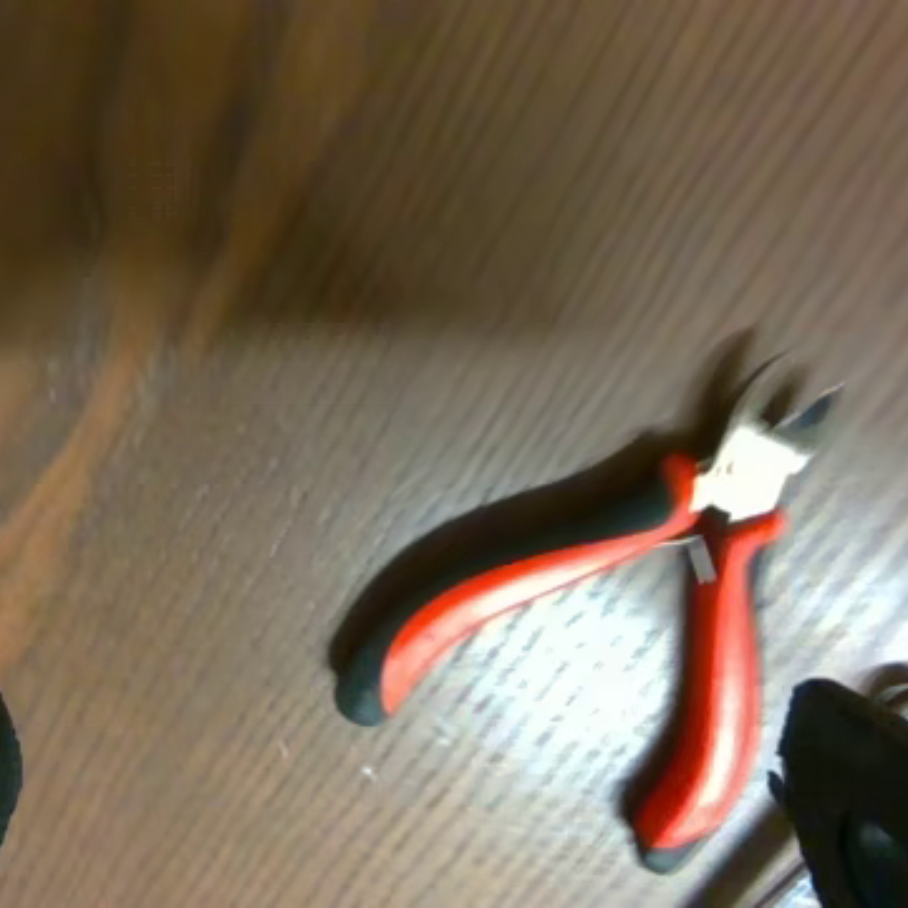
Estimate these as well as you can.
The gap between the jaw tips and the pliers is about 8.6 centimetres.
